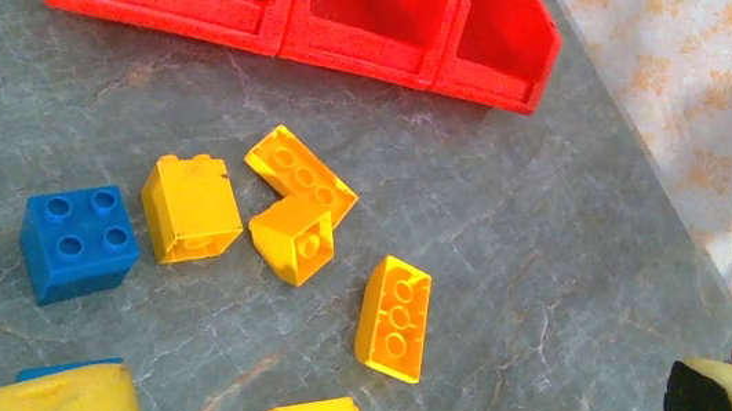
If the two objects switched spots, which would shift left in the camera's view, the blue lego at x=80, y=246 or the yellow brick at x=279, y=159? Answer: the yellow brick
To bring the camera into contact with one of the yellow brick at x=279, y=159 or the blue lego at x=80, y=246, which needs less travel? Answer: the blue lego
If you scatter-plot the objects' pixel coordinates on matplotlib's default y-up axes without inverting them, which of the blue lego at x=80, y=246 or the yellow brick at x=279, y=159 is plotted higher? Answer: the blue lego
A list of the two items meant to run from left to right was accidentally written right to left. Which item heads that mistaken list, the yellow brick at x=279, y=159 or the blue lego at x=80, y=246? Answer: the yellow brick
